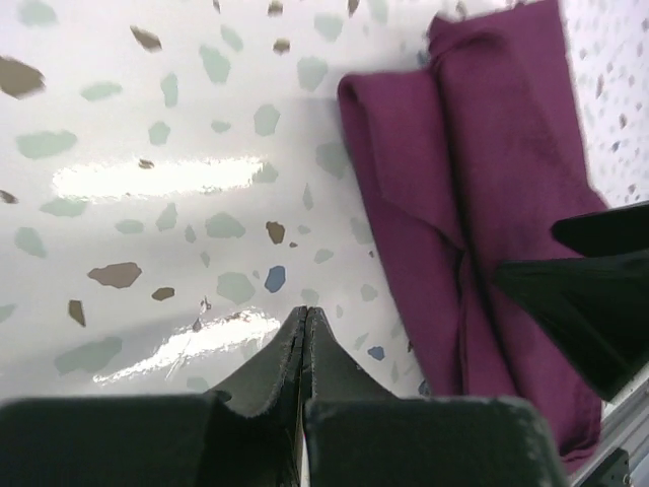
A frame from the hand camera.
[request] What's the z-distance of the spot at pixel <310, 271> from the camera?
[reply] around 237 millimeters
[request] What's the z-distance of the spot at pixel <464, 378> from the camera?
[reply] around 231 millimeters
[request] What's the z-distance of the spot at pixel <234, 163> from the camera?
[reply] around 208 millimeters
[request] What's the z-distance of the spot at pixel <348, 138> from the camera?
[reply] around 229 millimeters
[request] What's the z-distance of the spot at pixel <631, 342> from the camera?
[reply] around 167 millimeters
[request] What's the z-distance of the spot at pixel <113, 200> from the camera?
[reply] around 176 millimeters
